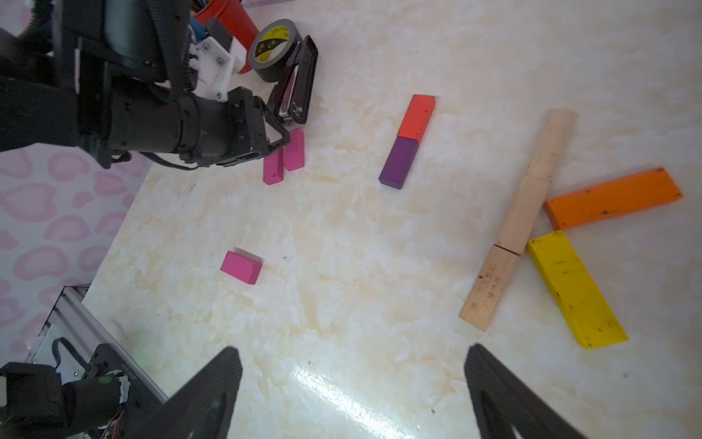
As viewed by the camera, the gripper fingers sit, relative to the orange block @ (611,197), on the left.
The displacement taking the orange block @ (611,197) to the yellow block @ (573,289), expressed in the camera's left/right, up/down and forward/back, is 4.2 cm to the left, 7.5 cm down and 0.8 cm back.
